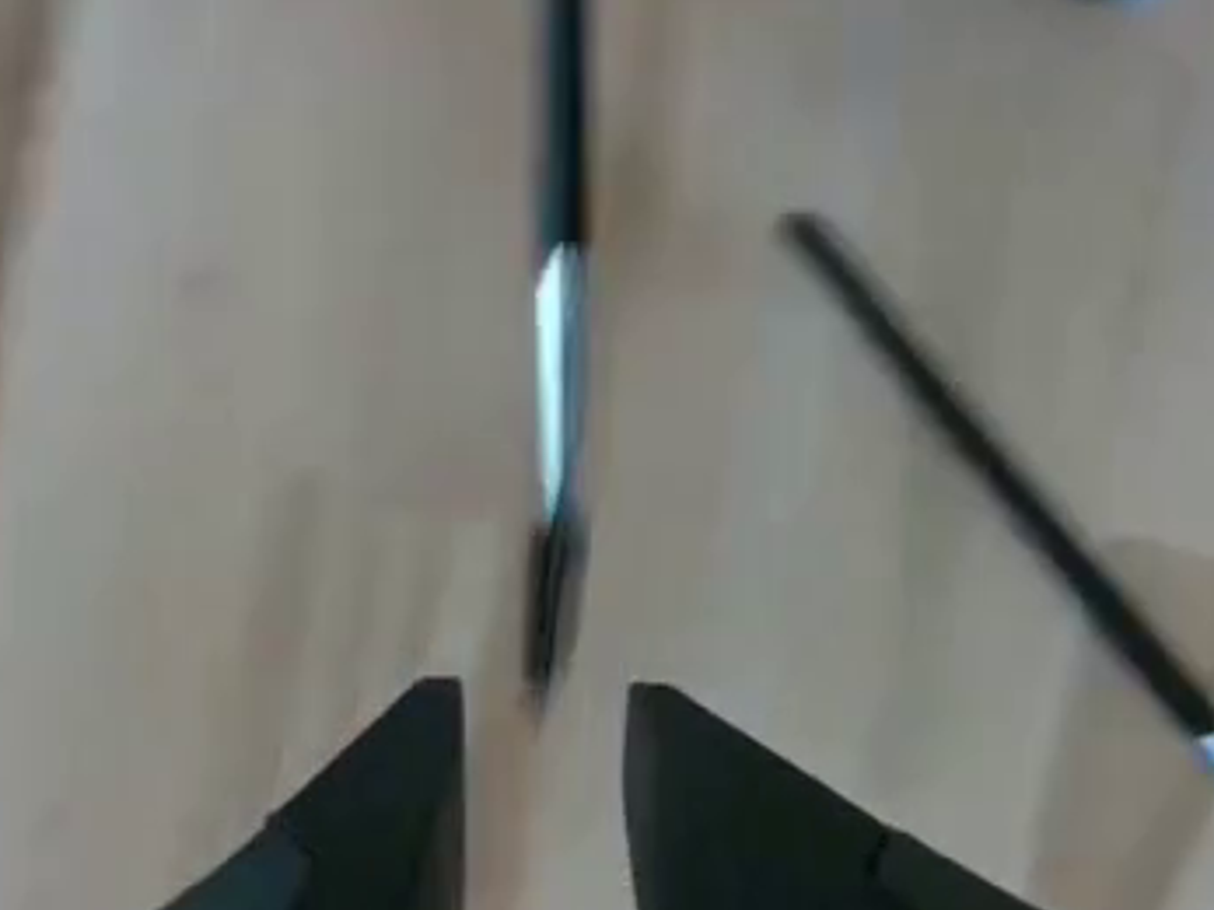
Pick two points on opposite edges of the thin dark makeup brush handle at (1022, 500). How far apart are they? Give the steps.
Actual size: about 10.6 cm
Endpoints: (795, 218), (1209, 733)
Size in the image = sqrt((1209 - 795)^2 + (733 - 218)^2) = 661 px
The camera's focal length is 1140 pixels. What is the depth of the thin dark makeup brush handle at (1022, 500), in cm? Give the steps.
Depth = focal length * actual size / size in the image = 1140 * 10.6 / 661 = 18.3 cm
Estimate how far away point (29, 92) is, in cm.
18.6
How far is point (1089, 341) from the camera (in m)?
0.181
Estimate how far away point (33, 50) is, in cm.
18.5
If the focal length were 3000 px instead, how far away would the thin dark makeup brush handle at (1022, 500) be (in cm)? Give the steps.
Depth = focal length * actual size / size in the image = 3000 * 10.6 / 661 = 48.1 cm
